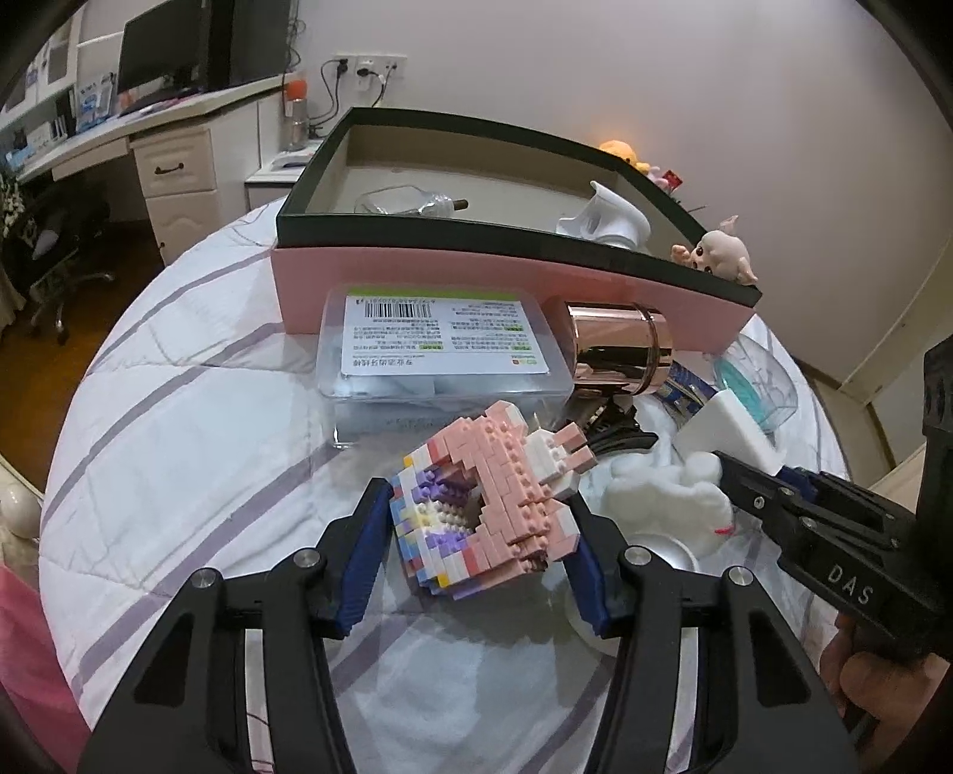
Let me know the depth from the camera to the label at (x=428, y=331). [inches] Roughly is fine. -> ~5 in
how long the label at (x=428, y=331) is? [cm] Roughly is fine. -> ~7 cm
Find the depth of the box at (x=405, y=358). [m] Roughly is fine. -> ~0.12 m
